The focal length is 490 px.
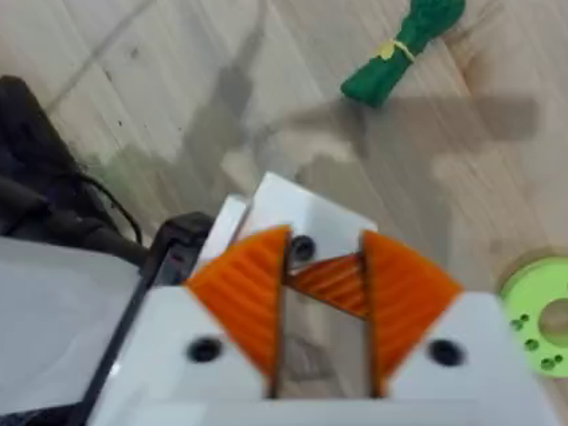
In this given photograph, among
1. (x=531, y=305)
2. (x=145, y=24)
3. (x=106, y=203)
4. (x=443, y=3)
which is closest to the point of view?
(x=443, y=3)

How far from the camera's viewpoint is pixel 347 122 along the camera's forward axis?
362 millimetres

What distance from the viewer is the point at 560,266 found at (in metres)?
0.34

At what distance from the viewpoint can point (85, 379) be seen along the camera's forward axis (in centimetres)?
19.0

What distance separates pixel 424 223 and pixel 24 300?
279 mm

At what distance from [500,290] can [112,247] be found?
11.29 inches

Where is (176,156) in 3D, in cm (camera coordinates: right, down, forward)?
(-8.3, -4.4, 38.8)

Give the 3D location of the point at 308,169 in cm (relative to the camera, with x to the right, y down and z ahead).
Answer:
(1.9, -3.3, 37.3)

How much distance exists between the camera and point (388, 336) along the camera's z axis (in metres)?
0.12

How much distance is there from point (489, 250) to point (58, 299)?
0.30 m

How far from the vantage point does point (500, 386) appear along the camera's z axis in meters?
0.11

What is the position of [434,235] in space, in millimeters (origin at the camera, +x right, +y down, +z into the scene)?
(114, 17, 367)

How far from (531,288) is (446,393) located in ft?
0.92

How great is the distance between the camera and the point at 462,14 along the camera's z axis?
1.103 feet

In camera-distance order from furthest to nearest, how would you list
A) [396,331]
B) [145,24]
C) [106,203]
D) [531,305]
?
[106,203] → [145,24] → [531,305] → [396,331]

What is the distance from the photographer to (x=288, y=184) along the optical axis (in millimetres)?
200

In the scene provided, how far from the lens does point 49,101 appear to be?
0.40 metres

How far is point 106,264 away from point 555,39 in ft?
1.05

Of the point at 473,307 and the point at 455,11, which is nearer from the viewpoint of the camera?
the point at 473,307

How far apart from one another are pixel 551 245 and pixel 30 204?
33.8 cm

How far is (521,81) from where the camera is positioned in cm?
33.8

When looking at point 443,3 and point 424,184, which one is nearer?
point 443,3

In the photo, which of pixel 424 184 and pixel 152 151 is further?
pixel 152 151
